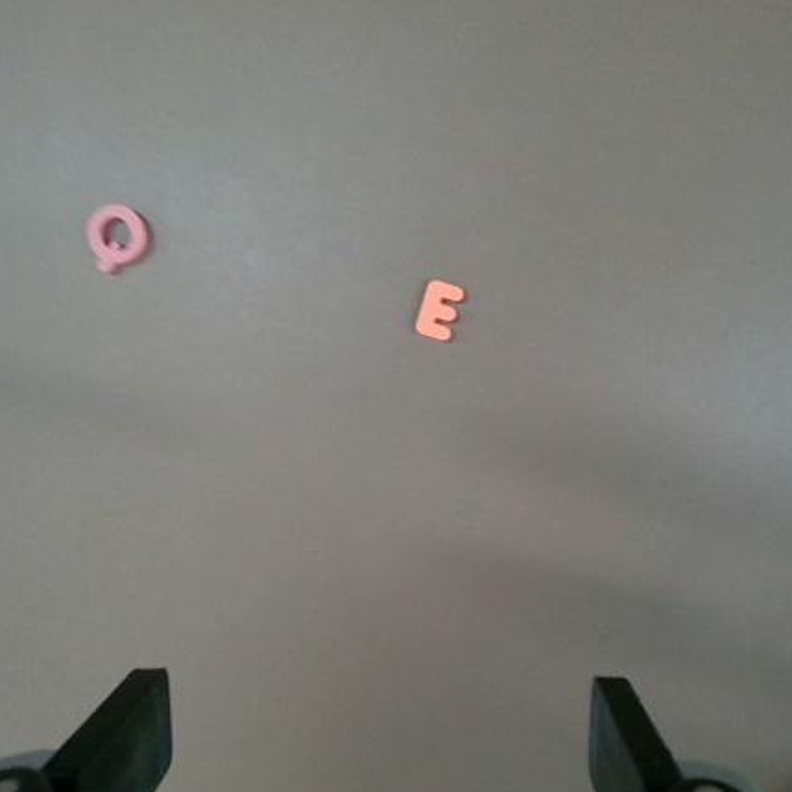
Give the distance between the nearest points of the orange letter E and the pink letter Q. 15.8 centimeters.
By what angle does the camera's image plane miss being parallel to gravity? 85 deg.
